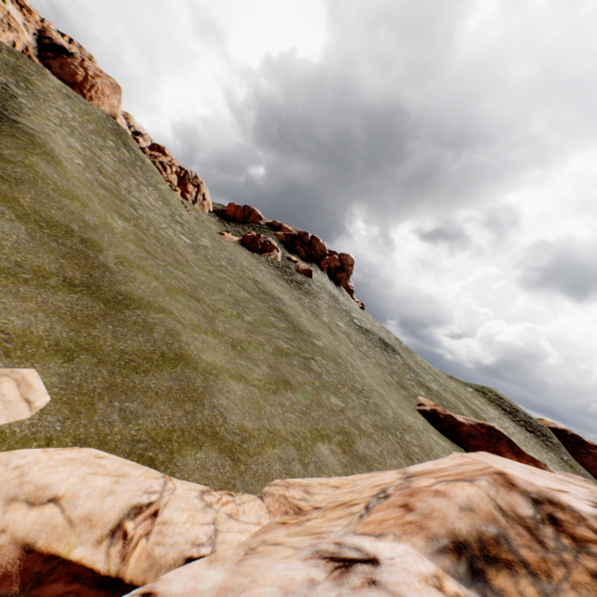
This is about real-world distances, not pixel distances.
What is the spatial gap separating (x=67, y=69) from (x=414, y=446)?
54.7 metres

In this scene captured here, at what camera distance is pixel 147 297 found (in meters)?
13.0

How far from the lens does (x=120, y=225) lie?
17281 mm

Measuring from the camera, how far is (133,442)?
24.0 ft

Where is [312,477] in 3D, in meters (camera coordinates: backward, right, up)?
(-10.18, 0.49, -6.09)

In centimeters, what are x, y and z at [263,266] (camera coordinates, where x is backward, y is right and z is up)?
(-3997, -468, 431)

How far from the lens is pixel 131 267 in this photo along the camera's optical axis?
13977 millimetres

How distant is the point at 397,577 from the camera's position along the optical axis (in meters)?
3.74

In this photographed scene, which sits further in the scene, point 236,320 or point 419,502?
point 236,320

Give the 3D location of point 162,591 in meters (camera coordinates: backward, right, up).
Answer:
(-4.42, -2.01, -4.35)

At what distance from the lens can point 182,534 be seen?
18.3ft

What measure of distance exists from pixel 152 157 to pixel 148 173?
8.85 meters

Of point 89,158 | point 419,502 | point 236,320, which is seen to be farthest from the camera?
point 89,158

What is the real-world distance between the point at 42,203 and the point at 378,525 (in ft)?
52.9

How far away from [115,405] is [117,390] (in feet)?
1.70

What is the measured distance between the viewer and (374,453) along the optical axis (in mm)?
13969

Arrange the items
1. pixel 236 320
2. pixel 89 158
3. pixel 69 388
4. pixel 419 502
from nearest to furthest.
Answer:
pixel 419 502, pixel 69 388, pixel 236 320, pixel 89 158

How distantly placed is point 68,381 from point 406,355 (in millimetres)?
47456

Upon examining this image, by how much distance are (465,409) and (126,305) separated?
136 feet

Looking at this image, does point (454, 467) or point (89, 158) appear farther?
point (89, 158)

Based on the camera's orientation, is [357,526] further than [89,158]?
No

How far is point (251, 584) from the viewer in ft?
14.1

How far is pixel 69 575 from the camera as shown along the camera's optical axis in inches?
172
